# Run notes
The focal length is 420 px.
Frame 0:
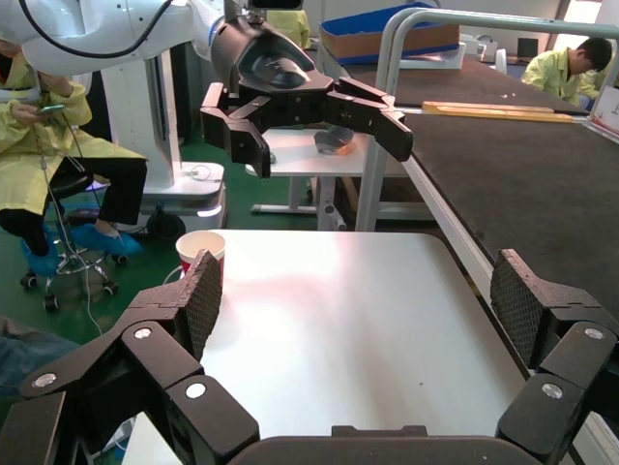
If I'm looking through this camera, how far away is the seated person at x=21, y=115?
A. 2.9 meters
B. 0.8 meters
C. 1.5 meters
C
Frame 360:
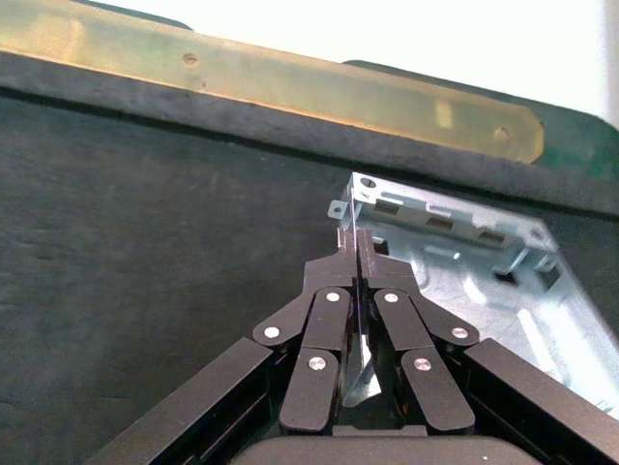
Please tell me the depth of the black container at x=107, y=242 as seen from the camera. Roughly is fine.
0.2 meters
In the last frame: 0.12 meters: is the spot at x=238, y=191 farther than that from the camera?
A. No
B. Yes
B
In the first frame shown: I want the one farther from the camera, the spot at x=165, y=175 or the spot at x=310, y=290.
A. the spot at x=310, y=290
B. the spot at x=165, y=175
B
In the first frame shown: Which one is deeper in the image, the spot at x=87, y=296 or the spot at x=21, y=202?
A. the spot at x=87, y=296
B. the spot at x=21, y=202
A
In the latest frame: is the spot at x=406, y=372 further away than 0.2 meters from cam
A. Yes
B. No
B
